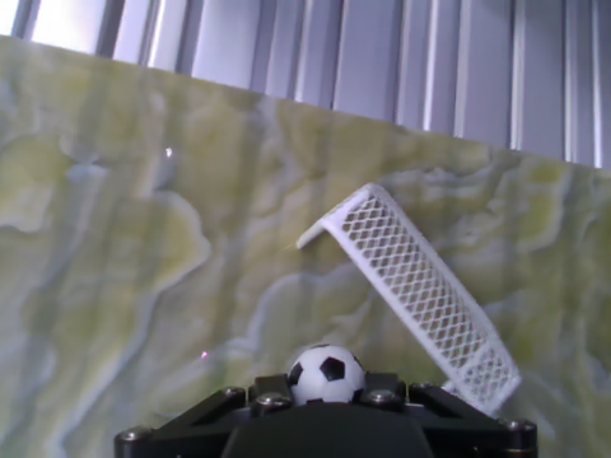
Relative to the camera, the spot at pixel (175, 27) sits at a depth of 12.5 in.
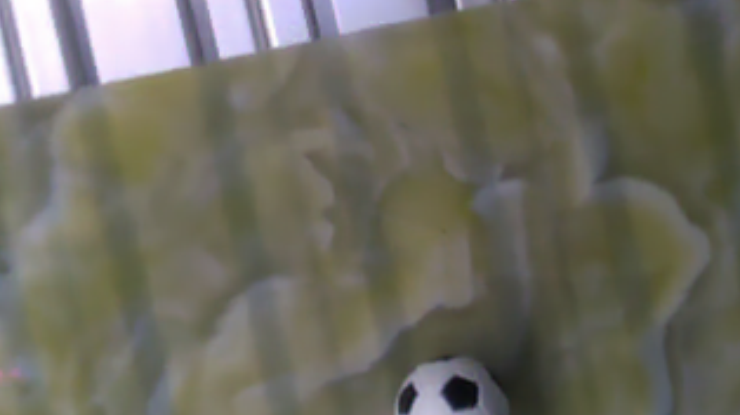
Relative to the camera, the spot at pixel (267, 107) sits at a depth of 13.9 in.
